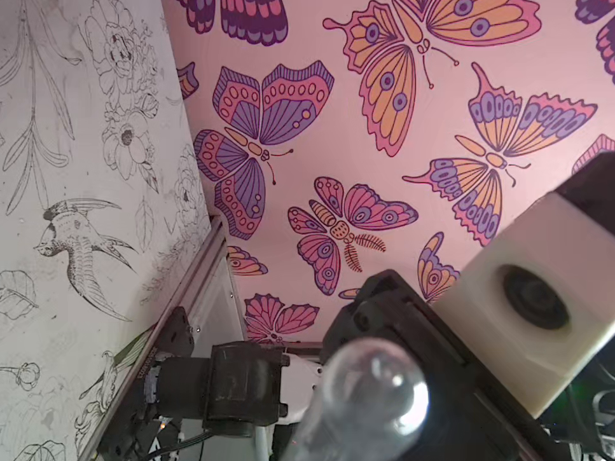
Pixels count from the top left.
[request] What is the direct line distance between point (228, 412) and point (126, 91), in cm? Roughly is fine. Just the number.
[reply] 33
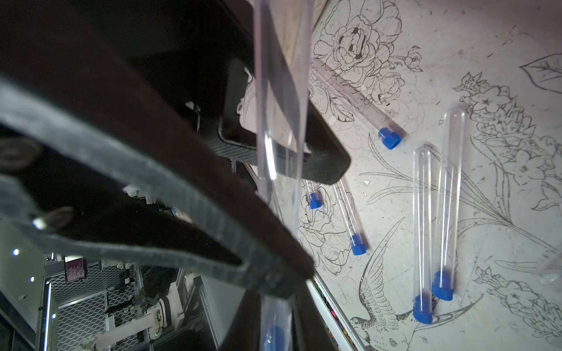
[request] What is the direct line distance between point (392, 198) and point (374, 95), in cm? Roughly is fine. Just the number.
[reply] 11
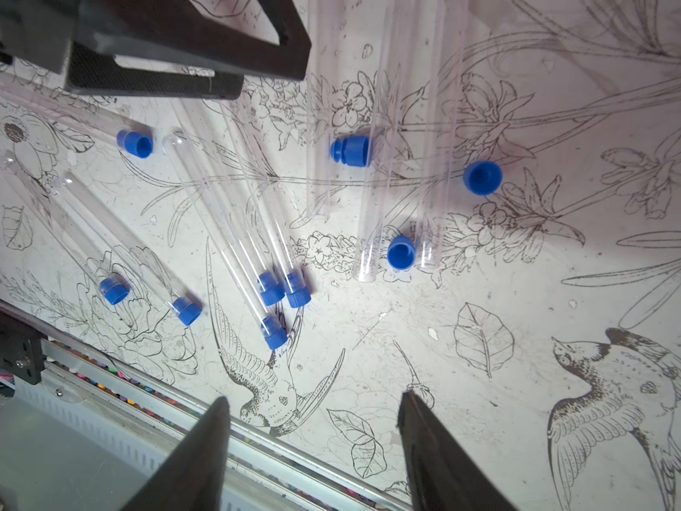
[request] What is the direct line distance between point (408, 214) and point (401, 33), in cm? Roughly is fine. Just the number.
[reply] 9
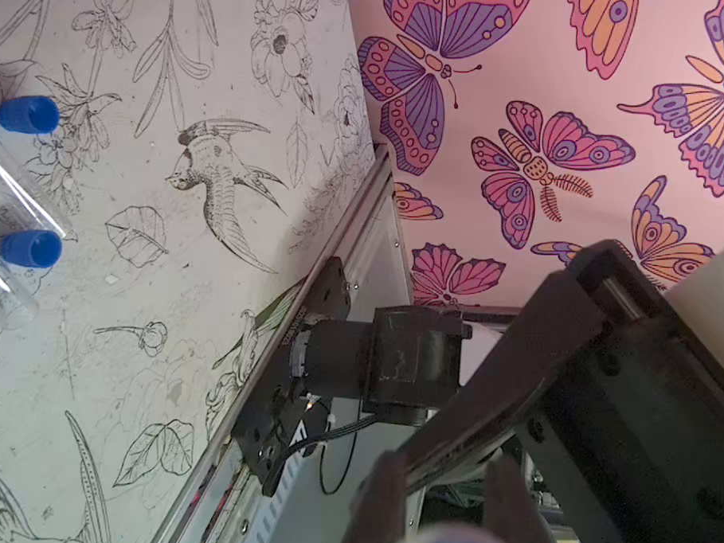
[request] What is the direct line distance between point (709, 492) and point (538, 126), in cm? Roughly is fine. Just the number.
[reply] 55
